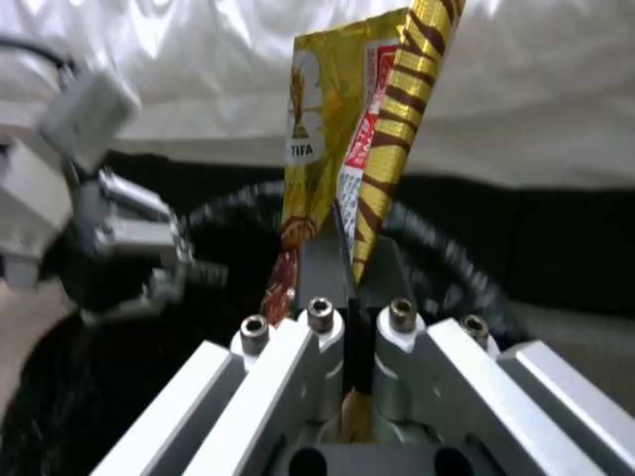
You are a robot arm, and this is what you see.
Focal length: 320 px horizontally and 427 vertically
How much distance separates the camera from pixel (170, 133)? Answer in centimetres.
About 43.1 cm.
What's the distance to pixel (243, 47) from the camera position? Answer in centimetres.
About 37.0 cm.
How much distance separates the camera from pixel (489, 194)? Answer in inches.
About 15.3 in.
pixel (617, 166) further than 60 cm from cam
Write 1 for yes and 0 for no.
0
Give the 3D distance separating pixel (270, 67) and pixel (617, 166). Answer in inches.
About 14.7 in.
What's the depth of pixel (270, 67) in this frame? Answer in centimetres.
About 36.5 cm.
